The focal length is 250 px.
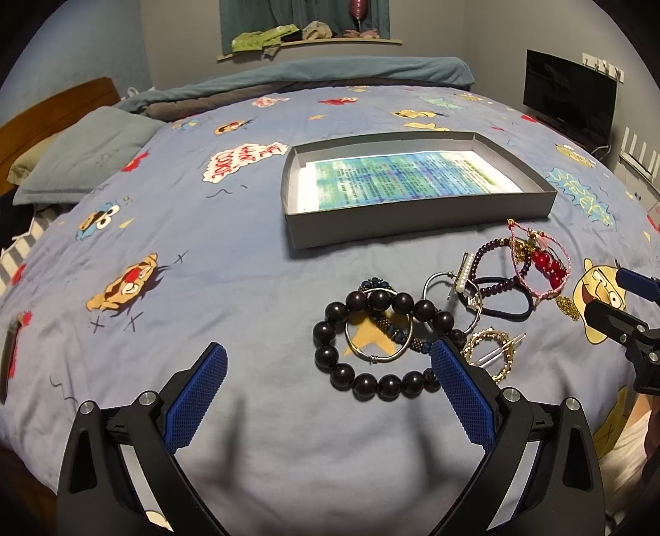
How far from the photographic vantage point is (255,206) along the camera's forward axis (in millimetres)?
281

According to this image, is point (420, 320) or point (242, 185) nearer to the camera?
point (420, 320)

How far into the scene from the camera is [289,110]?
2.092 ft

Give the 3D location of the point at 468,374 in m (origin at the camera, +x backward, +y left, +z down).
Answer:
(-0.076, -0.050, 0.037)

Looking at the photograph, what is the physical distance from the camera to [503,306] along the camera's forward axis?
0.15 metres

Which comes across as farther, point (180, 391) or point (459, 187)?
point (459, 187)

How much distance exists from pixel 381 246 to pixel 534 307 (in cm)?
13.9

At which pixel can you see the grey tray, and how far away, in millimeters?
(417, 215), 198 millimeters

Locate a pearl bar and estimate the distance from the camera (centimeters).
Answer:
[461,273], 17.4 centimeters

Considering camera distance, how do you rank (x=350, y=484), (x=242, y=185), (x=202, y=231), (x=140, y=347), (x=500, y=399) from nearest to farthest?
(x=500, y=399) → (x=350, y=484) → (x=140, y=347) → (x=202, y=231) → (x=242, y=185)

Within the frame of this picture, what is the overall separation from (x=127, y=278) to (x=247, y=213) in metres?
0.16

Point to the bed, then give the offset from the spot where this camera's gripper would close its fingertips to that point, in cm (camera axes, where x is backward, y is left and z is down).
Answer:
[247,264], offset (-8.7, 7.3, -4.2)

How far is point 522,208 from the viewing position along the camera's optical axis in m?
0.20

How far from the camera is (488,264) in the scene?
0.593 ft

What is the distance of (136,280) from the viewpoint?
214 millimetres

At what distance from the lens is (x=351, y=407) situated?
0.14 meters

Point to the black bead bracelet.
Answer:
[373,342]

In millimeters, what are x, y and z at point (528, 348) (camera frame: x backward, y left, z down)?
(-135, -143, 54)

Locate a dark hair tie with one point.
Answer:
(505, 297)

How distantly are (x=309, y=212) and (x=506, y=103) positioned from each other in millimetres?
2129

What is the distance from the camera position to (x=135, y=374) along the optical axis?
0.14 metres

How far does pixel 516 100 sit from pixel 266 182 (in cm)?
199.2

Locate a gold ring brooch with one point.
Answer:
(490, 351)
